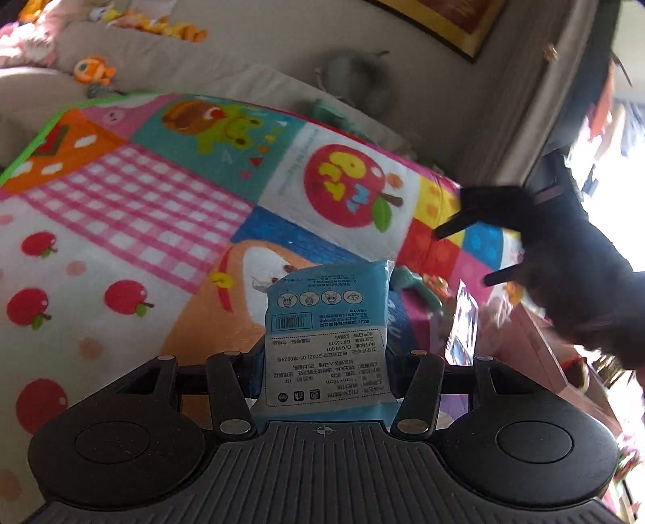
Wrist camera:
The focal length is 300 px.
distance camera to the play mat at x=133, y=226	8.2 inches
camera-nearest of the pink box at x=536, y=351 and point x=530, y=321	the pink box at x=536, y=351
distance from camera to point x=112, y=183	9.6 inches
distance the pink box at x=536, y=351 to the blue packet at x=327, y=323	12.1 inches
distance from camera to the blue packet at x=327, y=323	4.7 inches
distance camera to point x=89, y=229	7.0 inches
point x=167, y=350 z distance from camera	5.6 inches
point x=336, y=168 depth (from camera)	15.7 inches
